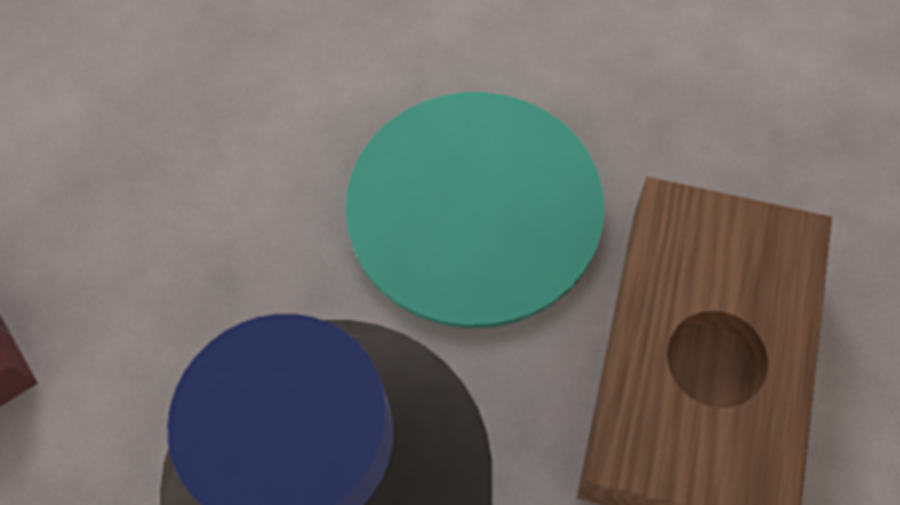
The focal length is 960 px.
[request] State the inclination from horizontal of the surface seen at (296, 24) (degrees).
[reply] approximately 0°
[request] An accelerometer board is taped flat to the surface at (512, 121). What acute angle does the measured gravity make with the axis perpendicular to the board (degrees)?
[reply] approximately 0°
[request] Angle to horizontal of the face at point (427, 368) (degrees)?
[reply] approximately 61°
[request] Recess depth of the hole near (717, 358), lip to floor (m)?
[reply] approximately 0.013 m
